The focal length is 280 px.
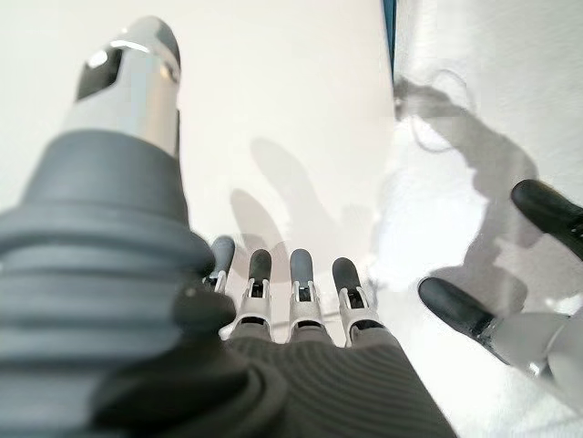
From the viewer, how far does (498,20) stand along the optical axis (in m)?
0.704

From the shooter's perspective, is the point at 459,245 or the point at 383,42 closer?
the point at 383,42

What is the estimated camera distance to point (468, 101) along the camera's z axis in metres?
0.671

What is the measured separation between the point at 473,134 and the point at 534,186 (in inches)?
6.34

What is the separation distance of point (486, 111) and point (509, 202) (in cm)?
21.0

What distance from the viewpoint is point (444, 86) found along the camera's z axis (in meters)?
0.697

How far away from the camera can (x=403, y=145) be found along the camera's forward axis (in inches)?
27.00

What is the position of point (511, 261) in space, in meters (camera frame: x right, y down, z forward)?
(0.453, 0.114, 0.557)

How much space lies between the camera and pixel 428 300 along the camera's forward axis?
565 millimetres

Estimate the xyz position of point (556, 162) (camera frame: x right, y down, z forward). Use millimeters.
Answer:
(557, -74, 578)

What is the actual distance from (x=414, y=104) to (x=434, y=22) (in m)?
0.234

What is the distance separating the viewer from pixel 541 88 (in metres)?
0.628

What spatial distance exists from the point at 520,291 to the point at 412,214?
222 millimetres

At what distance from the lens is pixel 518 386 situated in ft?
1.676

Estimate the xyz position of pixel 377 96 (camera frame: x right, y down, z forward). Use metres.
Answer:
(0.165, -0.163, 0.452)

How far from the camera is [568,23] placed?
64.8cm

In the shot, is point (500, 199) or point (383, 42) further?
point (500, 199)

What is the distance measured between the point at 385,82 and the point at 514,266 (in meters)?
0.422

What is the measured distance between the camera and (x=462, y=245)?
1.932 ft

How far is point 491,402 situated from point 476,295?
180 mm
